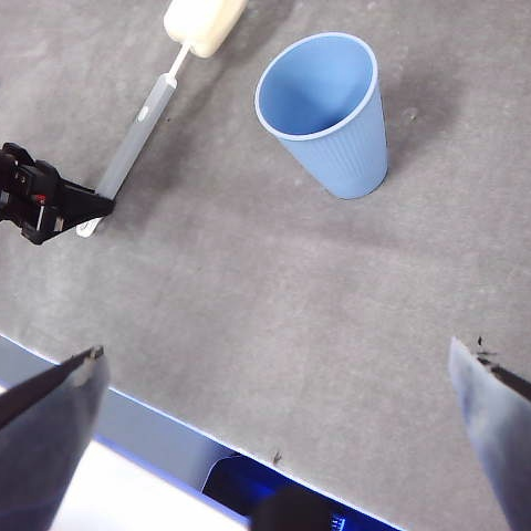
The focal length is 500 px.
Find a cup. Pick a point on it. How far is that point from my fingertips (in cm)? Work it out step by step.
Where the fingertips would meet: at (283, 360), depth: about 13.4 cm
Cup: at (325, 111), depth: about 39.9 cm
Forward = object depth - fingertip depth = 39.9 - 13.4 = 26.5 cm
Right of the fingertips: about 3.3 cm
Down from the fingertips: about -14.8 cm
Total distance = sqrt(forward^2 + right^2 + down^2) = sqrt(26.5^2 + 3.3^2 + (-14.8)^2) = 30.5 cm
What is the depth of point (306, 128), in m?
0.398
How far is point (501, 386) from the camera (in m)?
0.110
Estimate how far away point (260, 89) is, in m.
0.343
